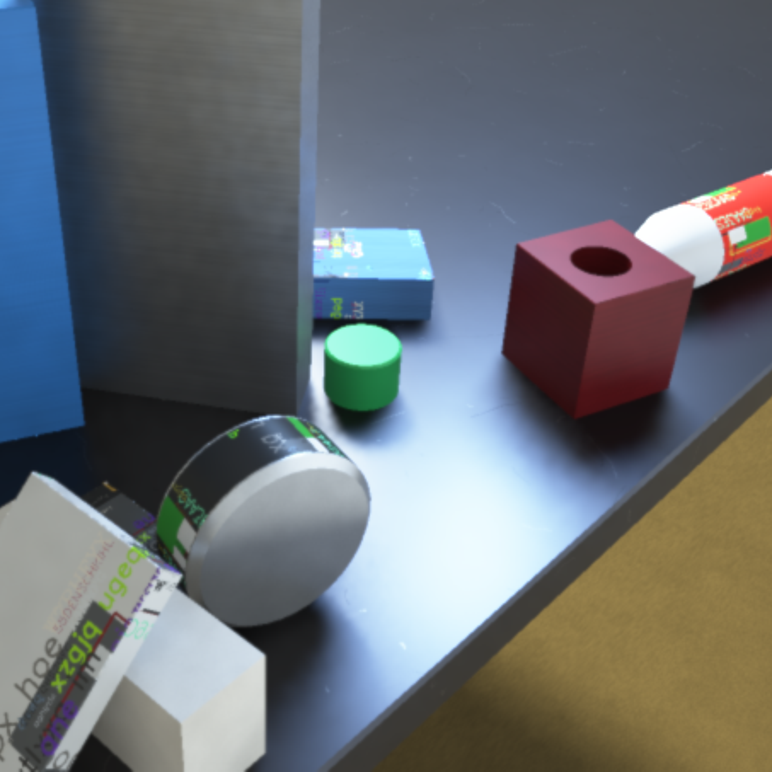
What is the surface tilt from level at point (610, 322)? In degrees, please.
About 90 deg
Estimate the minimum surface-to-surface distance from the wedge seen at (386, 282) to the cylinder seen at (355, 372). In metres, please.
About 0.049 metres
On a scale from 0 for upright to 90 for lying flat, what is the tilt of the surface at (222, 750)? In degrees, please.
About 0 deg
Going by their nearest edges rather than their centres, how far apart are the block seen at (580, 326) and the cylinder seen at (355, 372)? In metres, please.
About 0.066 metres
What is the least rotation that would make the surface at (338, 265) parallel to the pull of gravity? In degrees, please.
About 76 deg
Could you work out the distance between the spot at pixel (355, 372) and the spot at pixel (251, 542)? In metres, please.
About 0.162 metres
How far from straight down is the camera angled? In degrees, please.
About 54 deg
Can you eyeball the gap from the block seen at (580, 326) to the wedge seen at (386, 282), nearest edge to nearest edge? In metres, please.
About 0.049 metres
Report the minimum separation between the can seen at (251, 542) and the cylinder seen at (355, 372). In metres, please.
About 0.097 metres
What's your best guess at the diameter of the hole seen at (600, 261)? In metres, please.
About 0.031 metres
